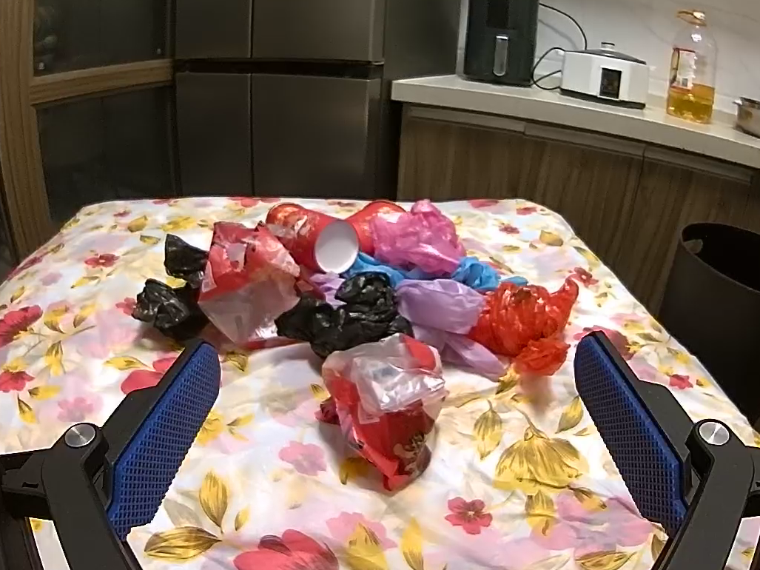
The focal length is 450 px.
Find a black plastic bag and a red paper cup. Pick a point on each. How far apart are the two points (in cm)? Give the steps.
Black plastic bag: at (368, 316), depth ~ 32.8 cm
Red paper cup: at (323, 243), depth ~ 41.7 cm
Offset in the image plane ~ 6.9 cm
Depth offset = 41.7 - 32.8 = 8.9 cm
Total distance = sqrt(offset in the image plane**2 + depth offset**2) = sqrt(6.9**2 + 8.9**2) = 11.3 cm
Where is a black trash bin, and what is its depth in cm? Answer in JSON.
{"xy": [742, 300], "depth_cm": 35.8}
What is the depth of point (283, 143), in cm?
116.2
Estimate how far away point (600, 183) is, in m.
1.002
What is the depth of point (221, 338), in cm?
35.9
